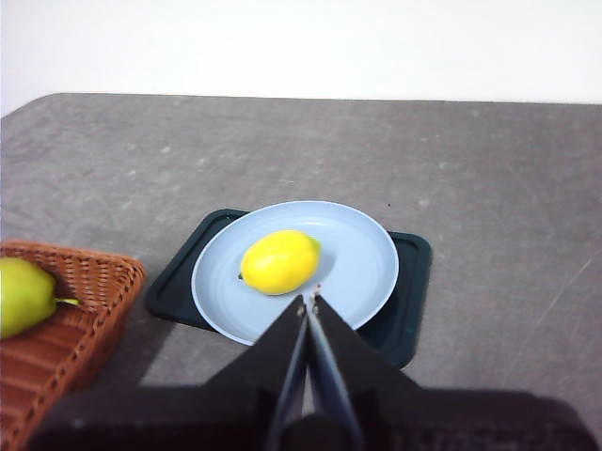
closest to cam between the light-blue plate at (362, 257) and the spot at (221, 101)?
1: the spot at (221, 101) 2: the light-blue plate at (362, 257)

2

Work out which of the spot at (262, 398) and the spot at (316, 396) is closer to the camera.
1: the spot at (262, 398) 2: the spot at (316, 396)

1

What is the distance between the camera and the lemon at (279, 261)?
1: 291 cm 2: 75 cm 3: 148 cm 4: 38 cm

4

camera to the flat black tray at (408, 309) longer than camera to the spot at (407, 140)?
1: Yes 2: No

2

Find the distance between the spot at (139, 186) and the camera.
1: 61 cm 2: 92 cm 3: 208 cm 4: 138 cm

1

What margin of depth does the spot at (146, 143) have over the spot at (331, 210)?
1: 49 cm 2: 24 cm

2

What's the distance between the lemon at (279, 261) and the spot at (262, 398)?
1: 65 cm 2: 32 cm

2

